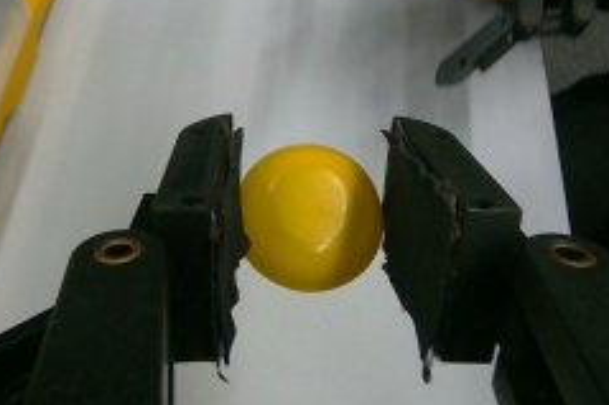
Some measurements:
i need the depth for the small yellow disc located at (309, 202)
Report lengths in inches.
3.5 inches.
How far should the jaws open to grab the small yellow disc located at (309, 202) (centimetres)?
2.3 centimetres.
